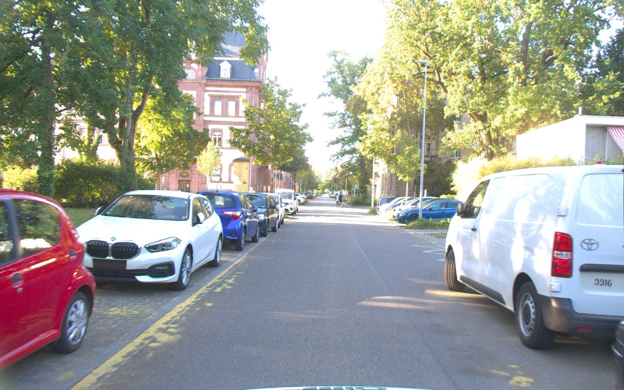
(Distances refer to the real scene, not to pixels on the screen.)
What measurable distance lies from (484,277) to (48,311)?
5.34 m

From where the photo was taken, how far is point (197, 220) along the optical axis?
29.3ft

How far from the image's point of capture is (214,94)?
7025 centimetres

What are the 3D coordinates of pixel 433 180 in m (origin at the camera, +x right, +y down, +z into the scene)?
(14.86, -1.42, 67.13)

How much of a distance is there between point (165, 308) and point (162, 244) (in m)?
1.12

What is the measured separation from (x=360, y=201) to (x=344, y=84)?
1643cm

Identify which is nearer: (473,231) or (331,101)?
(473,231)

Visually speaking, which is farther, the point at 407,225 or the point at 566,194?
the point at 407,225

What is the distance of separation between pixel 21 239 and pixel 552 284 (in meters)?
4.76

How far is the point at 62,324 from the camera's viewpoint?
4.45m

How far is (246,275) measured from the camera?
9.96 meters

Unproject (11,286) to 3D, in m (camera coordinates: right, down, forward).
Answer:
(-2.16, 0.63, 3.71)

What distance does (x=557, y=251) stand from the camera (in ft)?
16.8

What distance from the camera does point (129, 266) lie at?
7.22 metres

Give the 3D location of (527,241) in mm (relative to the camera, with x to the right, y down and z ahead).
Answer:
(2291, 519, 5706)

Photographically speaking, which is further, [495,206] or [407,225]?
[407,225]

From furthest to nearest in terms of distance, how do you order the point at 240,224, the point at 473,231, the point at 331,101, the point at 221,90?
1. the point at 331,101
2. the point at 221,90
3. the point at 240,224
4. the point at 473,231

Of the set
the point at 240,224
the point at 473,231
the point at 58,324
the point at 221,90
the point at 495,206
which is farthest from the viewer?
the point at 221,90

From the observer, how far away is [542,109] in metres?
39.7

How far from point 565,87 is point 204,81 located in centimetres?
4546

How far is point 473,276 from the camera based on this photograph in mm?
7726

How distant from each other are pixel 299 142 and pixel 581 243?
28.9 metres

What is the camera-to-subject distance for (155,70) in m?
16.1
